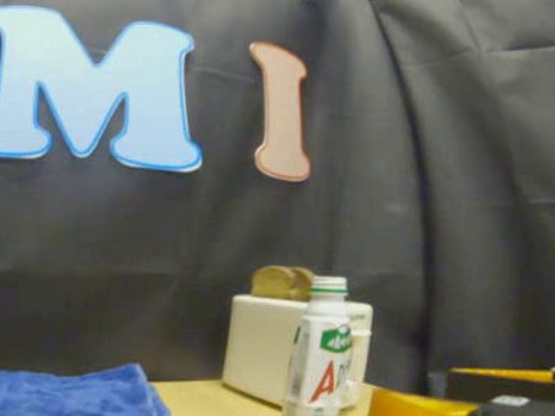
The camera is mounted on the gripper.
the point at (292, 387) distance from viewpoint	18 in.
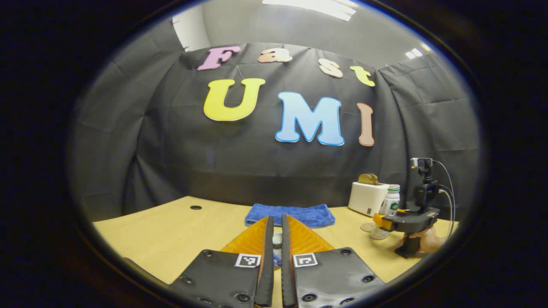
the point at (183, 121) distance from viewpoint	26 in.
